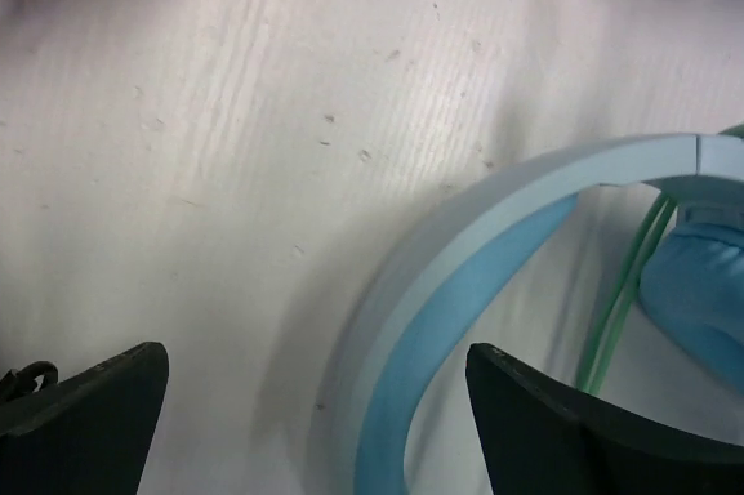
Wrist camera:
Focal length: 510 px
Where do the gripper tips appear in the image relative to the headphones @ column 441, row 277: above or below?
below
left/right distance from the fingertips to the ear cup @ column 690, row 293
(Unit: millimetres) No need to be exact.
right 120 mm
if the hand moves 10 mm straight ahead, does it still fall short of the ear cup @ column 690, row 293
yes
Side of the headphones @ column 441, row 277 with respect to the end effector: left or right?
right
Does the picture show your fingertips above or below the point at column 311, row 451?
above
